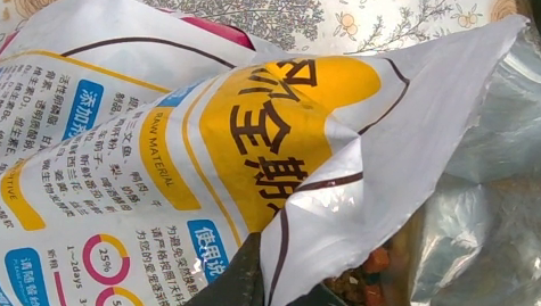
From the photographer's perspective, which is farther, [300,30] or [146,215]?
[300,30]

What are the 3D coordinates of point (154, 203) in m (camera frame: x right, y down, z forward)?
(-0.038, 0.017, 0.160)

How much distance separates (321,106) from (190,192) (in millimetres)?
50

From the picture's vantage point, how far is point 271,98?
134mm

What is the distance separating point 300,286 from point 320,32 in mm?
309

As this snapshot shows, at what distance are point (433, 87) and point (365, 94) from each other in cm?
1.8

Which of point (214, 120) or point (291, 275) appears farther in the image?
point (214, 120)

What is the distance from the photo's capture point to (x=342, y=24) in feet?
1.260

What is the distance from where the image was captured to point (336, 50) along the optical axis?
0.385m

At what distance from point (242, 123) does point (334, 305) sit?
0.202 ft

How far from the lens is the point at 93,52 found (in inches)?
7.69

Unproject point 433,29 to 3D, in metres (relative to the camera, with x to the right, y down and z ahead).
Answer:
(0.134, -0.102, 0.406)

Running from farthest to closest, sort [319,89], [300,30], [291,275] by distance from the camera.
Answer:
[300,30], [319,89], [291,275]

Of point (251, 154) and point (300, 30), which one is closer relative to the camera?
point (251, 154)

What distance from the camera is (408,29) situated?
0.400 m

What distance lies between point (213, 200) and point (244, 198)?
0.037ft

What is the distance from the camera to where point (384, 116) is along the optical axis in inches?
4.91

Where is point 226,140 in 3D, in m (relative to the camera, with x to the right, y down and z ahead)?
(-0.012, -0.003, 0.136)

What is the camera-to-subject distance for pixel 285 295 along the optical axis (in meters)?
0.093

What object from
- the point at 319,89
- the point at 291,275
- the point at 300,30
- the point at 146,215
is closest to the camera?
the point at 291,275

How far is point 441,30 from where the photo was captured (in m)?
0.409

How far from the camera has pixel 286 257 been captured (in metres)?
0.103
